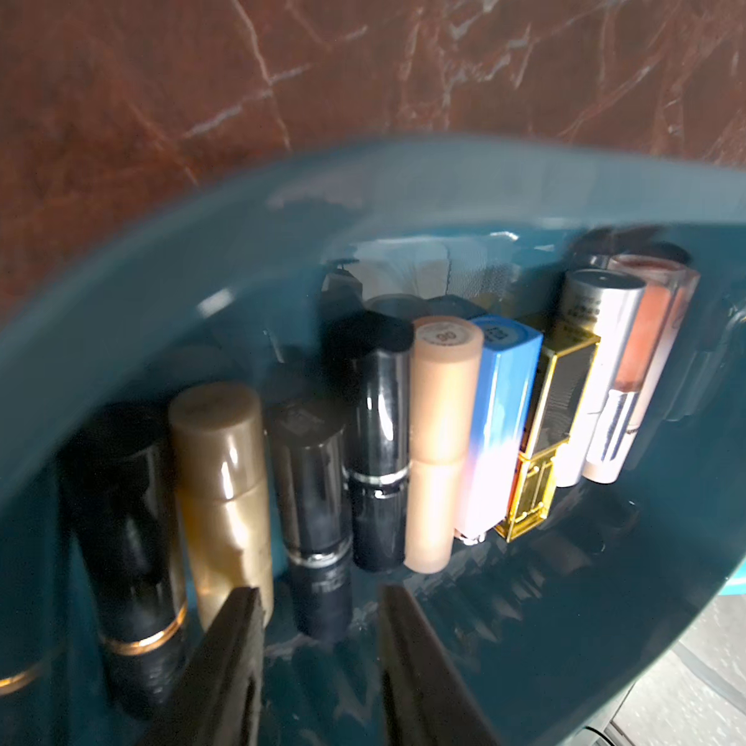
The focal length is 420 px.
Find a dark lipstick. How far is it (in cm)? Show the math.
Pixel: (316, 517)
Opposite edges: (281, 523), (351, 516)
Apparent size = √((351 - 281)² + (523 - 516)²) = 70 px
Physical size ≈ 1.9 cm
Depth = focal length × physical size / apparent size = 420 × 1.9 / 70 = 11.4 cm
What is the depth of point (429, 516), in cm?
13.6
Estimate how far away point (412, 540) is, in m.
0.14
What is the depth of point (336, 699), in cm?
14.1
